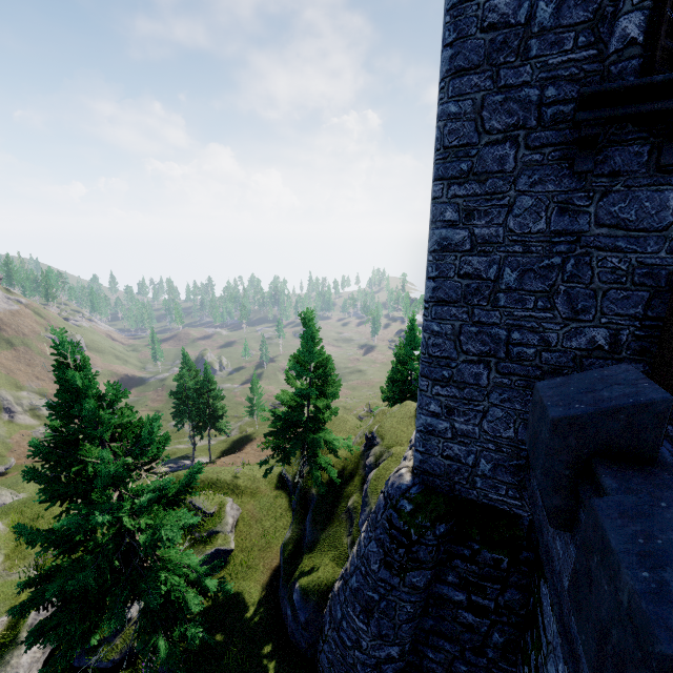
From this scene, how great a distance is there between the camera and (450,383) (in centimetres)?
882

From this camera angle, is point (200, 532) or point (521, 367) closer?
point (521, 367)

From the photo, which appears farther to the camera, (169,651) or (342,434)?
(342,434)

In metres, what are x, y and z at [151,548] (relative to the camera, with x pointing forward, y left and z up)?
(9.25, 5.07, -5.82)

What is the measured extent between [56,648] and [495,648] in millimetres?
15423

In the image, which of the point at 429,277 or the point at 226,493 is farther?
the point at 226,493

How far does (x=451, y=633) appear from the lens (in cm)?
973

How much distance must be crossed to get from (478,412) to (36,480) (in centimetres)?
1148

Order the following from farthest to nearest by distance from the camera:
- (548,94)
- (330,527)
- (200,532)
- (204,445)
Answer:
(204,445) > (200,532) > (330,527) > (548,94)

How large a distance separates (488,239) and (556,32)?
385cm

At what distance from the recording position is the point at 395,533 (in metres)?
9.55

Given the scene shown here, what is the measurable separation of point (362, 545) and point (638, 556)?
9.70 m

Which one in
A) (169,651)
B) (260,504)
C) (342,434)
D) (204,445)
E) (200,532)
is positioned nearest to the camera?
(169,651)

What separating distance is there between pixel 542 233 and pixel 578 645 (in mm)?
6924

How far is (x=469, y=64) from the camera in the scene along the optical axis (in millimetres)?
7098

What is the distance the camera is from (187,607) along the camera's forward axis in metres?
9.55

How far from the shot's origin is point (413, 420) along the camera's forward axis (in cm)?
1900

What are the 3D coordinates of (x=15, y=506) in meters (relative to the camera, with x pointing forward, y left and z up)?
(18.83, 17.97, -9.50)

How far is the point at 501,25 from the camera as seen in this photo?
673 centimetres

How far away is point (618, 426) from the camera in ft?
14.4

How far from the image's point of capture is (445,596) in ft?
31.6

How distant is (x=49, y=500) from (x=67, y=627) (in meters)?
3.01

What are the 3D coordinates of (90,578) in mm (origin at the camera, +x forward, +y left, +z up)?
(7992, 5832, -5757)
